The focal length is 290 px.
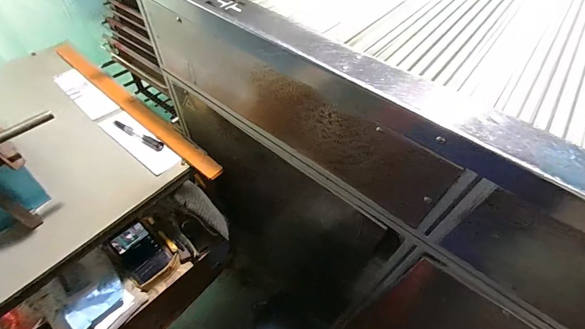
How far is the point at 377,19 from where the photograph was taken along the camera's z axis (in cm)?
41.4

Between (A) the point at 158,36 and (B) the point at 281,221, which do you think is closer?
(A) the point at 158,36

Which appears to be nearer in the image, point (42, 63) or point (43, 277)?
point (43, 277)

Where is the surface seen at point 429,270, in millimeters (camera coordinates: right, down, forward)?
(264, 203, 550)

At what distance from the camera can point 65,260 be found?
18.06 inches

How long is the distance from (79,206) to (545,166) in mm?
632

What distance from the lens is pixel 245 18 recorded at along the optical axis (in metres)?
0.392

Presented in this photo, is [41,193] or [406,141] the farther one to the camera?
[41,193]

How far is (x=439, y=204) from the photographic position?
0.339 metres

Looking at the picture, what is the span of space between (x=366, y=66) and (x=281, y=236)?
0.914 m

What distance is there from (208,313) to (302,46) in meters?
1.081

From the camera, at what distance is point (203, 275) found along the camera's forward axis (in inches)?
35.72

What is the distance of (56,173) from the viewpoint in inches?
20.26

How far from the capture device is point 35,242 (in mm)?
466

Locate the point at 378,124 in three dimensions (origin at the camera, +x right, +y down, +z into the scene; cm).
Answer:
(9.8, -4.5, 32.5)

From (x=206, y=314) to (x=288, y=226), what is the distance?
0.449 m

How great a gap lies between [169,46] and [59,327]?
24.00 inches

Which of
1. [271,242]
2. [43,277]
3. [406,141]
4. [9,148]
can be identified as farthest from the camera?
[271,242]

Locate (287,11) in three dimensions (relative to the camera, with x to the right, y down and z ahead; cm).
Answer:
(-0.6, -22.1, 42.1)

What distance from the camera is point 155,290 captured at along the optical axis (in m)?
0.652

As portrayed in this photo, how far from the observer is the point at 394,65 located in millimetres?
351

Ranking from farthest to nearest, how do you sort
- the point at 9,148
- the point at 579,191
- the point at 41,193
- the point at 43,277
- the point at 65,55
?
1. the point at 65,55
2. the point at 41,193
3. the point at 43,277
4. the point at 9,148
5. the point at 579,191

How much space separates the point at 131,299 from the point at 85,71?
0.544 meters
